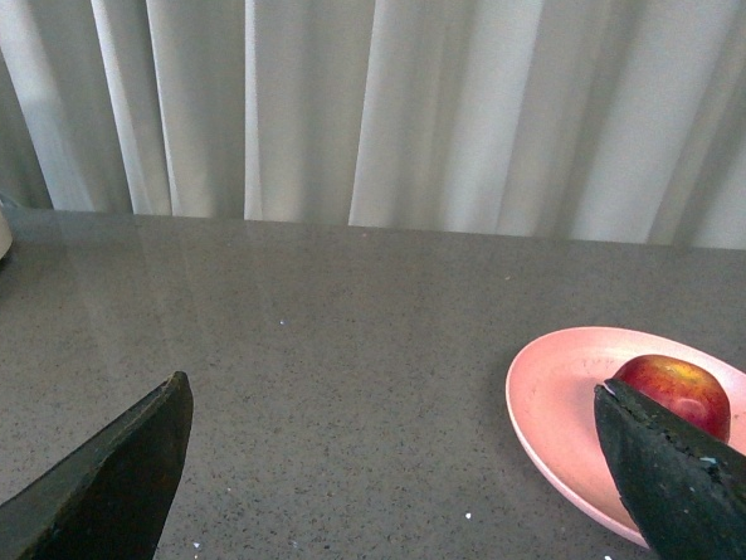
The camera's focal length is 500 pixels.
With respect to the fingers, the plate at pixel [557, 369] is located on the right.
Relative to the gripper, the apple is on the right.
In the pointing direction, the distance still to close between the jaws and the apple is 7.5 in.
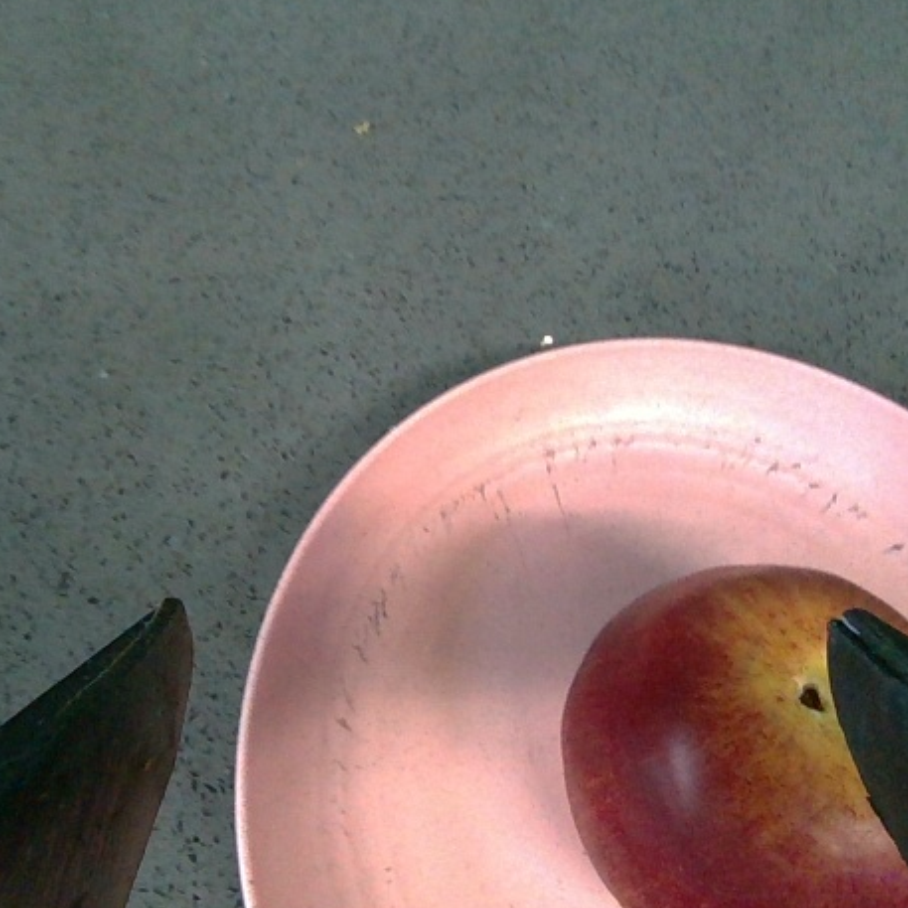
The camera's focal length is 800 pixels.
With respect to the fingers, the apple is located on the right.
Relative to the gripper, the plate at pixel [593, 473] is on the right.
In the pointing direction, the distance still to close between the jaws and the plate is 4.9 in.
